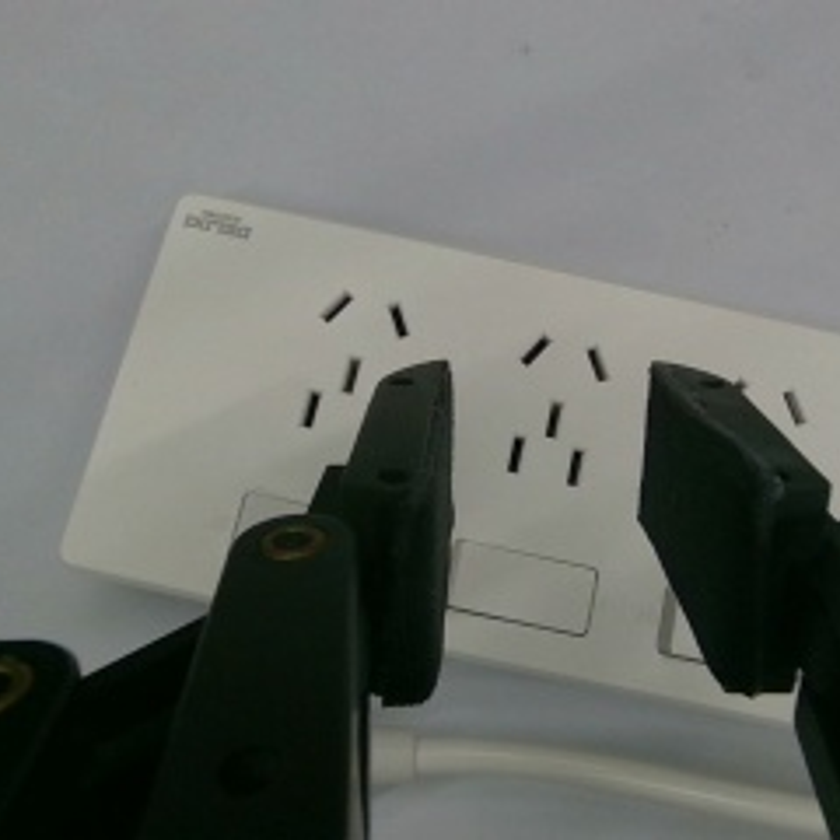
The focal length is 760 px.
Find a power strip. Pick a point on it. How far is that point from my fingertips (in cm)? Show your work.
Where the fingertips would meet: at (562, 470), depth ≈ 11.4 cm
Power strip: at (299, 306), depth ≈ 16.5 cm
Ahead = object depth - fingertip depth = 16.5 - 11.4 = 5.1 cm
Right of the fingertips ≈ -5.3 cm
Down from the fingertips ≈ -3.2 cm
Total distance = sqrt(ahead^2 + right^2 + down^2) = sqrt(5.1^2 + (-5.3)^2 + (-3.2)^2) = 8.0 cm
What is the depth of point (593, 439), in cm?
16.2
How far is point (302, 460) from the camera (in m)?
0.157
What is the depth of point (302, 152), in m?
0.200
